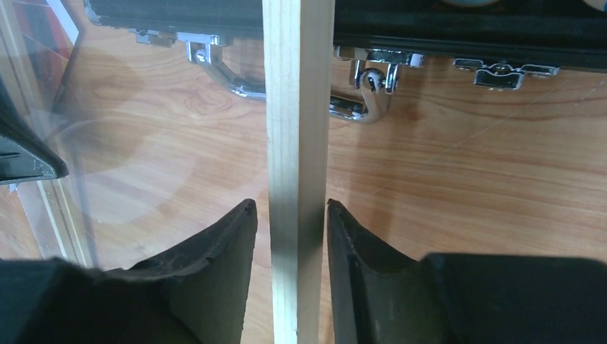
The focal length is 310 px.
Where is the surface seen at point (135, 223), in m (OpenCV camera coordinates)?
(-0.164, 0.053, 0.304)

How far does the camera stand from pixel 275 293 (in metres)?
0.141

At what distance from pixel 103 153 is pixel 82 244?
155 millimetres

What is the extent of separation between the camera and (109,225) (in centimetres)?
33.3

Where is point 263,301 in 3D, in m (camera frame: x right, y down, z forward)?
(-0.029, 0.100, 0.234)

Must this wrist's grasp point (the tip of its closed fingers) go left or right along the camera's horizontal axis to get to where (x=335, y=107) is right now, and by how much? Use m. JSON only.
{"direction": "right", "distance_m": 0.024}

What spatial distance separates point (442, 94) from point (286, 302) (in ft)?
0.387

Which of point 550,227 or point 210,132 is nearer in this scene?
point 550,227

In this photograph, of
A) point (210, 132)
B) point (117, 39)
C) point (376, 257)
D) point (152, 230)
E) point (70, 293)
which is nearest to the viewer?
point (70, 293)

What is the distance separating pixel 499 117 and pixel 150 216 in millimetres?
282

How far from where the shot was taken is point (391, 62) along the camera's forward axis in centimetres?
11.1

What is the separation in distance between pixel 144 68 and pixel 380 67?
0.198 m

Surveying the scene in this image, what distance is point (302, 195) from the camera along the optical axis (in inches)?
4.69

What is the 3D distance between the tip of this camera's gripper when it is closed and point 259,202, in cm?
6.6

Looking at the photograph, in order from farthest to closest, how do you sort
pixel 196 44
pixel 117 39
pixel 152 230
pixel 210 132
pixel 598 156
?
pixel 152 230 > pixel 117 39 > pixel 210 132 > pixel 196 44 > pixel 598 156

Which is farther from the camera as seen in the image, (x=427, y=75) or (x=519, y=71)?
(x=427, y=75)

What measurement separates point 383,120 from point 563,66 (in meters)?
0.075

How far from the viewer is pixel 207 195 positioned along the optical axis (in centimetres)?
23.6

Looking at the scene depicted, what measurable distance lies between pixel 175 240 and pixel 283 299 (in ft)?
0.564

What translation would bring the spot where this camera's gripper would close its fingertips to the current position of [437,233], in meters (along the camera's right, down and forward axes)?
(0.075, 0.014, 0.005)

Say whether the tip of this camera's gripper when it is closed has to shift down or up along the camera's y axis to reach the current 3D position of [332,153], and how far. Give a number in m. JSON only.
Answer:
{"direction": "up", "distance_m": 0.027}

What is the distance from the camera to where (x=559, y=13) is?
8.8cm

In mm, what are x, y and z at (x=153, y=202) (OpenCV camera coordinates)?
(-133, 29, 278)

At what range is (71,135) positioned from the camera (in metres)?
0.327

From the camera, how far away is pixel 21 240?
50.5 centimetres

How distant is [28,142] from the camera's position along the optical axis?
0.855 ft

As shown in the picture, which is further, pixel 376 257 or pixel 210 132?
pixel 210 132
